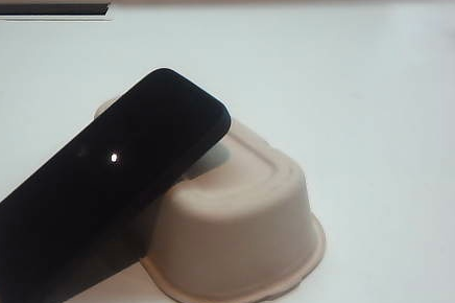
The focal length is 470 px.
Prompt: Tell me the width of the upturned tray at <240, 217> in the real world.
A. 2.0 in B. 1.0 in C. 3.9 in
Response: C.

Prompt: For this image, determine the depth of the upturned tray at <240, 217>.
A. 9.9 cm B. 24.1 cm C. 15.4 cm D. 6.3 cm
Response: B.

